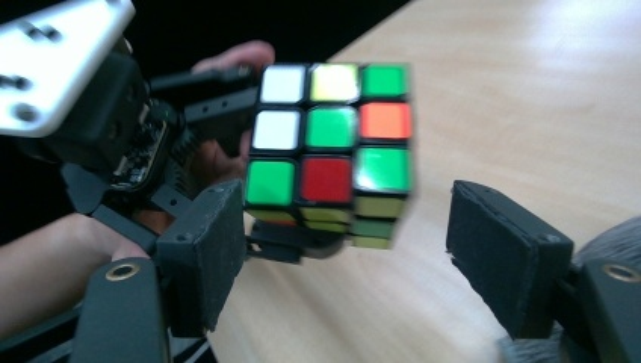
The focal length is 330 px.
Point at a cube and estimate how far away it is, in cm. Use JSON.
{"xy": [330, 165], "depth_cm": 11.0}
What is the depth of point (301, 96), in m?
0.123
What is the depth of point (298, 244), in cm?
13.7
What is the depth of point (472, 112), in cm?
32.4
